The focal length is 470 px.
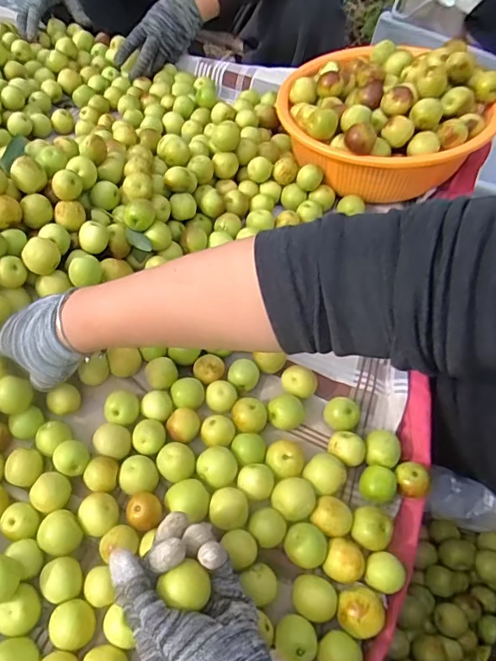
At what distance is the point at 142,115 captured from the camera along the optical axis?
0.68m

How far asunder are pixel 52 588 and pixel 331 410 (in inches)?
10.99

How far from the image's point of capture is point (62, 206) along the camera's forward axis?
47.6 centimetres

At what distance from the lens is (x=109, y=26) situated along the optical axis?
106.6 cm

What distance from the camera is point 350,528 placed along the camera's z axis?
1.285 ft

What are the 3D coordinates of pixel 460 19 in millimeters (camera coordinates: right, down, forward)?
(560, -845, 1406)

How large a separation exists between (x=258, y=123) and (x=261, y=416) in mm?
436

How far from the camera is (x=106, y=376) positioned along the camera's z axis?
447 mm

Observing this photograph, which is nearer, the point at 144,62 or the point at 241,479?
the point at 241,479

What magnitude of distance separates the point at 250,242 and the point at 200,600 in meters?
0.23

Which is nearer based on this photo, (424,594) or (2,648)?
(2,648)

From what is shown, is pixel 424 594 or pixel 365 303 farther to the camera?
pixel 424 594

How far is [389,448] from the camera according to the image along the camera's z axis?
43.6cm

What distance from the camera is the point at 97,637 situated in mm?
329

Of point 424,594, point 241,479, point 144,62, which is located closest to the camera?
point 241,479

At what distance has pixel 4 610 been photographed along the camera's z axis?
0.32 meters

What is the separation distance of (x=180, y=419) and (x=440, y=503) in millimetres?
344

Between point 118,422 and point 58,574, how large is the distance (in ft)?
0.43

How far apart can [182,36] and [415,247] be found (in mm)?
700

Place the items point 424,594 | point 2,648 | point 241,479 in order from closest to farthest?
1. point 2,648
2. point 241,479
3. point 424,594

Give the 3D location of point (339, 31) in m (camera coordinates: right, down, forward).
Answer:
(0.151, -0.529, 0.883)

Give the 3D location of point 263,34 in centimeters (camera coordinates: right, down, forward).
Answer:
(1.9, -54.0, 89.2)

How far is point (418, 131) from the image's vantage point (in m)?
0.57
